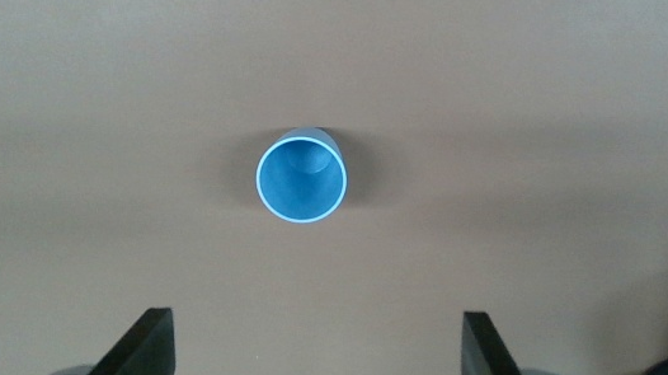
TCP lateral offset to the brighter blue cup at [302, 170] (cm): 4 to the left
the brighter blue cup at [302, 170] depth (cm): 53
